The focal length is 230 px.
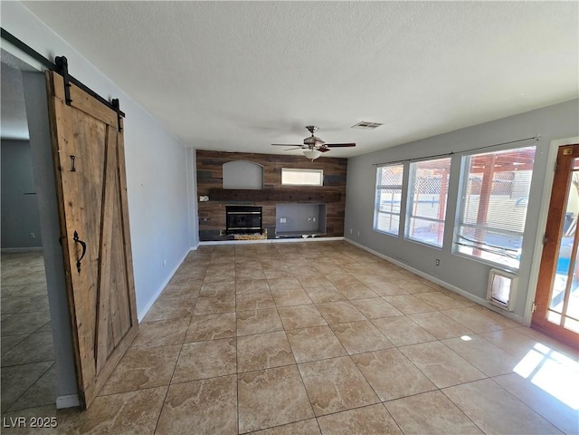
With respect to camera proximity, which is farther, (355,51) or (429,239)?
(429,239)

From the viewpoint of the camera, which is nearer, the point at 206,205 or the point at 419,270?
the point at 419,270

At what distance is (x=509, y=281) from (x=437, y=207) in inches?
60.1

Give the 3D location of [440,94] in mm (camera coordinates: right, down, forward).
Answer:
(1500, -1220, 2240)

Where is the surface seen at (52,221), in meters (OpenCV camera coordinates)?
(-1.51, 0.03, 1.43)

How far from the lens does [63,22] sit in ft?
4.40

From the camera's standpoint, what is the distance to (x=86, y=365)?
1575mm

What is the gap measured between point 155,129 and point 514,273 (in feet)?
16.9

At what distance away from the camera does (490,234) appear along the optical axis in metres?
3.15

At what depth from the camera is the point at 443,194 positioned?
151 inches

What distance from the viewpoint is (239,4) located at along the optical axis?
1.18m

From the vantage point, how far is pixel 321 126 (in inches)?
135

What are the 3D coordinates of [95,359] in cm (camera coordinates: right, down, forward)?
(-144, 105, 167)

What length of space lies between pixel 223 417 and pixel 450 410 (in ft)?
5.30

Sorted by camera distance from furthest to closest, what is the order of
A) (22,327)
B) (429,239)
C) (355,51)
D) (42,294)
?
1. (429,239)
2. (42,294)
3. (22,327)
4. (355,51)

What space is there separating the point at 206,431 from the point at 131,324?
53.9 inches

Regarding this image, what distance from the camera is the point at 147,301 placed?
2855 mm

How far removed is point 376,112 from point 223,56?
195 cm

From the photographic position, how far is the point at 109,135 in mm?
1931

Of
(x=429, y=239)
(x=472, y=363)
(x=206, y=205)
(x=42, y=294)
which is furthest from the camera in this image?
(x=206, y=205)

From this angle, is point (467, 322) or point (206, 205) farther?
point (206, 205)

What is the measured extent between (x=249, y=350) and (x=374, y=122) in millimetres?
3259

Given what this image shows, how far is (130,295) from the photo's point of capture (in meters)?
2.26
